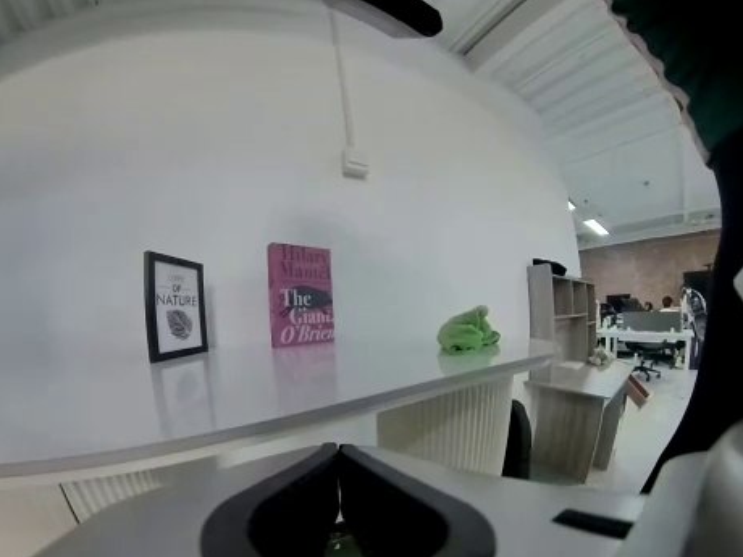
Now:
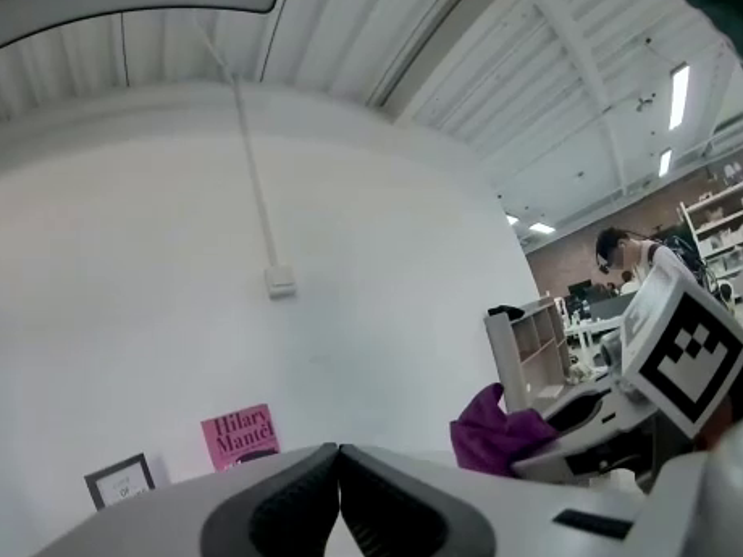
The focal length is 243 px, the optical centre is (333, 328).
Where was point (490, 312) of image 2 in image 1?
[534, 262]
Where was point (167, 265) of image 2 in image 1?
[254, 127]
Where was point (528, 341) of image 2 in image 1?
[564, 303]
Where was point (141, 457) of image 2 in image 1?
[199, 267]
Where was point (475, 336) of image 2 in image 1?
[517, 280]
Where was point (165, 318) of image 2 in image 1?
[245, 167]
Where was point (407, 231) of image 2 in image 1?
[472, 163]
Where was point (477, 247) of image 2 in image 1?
[533, 204]
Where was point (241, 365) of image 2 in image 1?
[307, 222]
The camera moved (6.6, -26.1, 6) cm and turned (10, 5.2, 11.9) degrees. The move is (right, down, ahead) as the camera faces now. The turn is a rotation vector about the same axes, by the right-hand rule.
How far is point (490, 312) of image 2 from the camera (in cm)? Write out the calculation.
Match in image 1: (534, 262)
Lens distortion: too large to triangulate
Estimated depth ≈ 110.9 cm
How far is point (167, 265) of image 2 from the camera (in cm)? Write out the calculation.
Match in image 1: (254, 127)
Lens distortion: too large to triangulate
Estimated depth ≈ 61.6 cm
